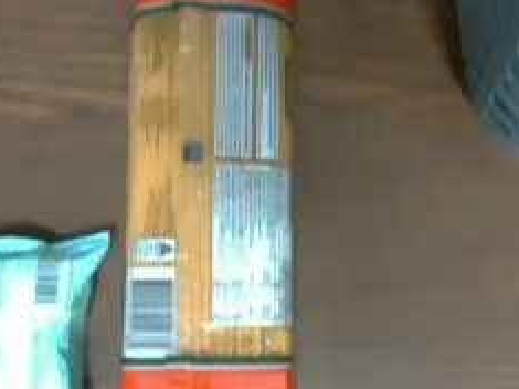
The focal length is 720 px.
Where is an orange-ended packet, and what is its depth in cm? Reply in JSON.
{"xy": [206, 372], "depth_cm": 34.3}
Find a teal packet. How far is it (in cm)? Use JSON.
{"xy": [18, 279], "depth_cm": 34.0}
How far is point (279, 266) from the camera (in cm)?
35.7
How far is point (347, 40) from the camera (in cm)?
40.5
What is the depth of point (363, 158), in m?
0.397
